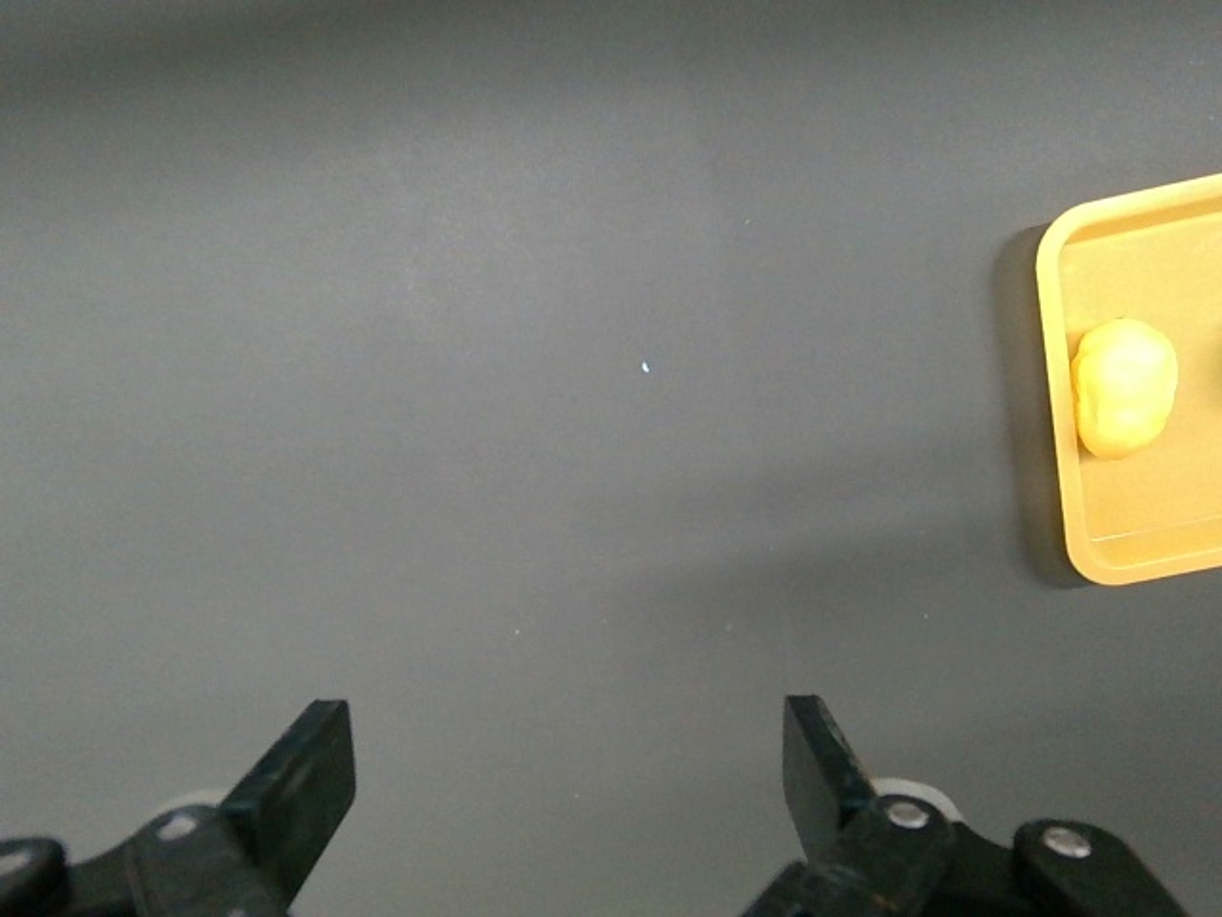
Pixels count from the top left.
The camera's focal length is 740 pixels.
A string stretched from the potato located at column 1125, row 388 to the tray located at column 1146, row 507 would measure 11.6 cm.
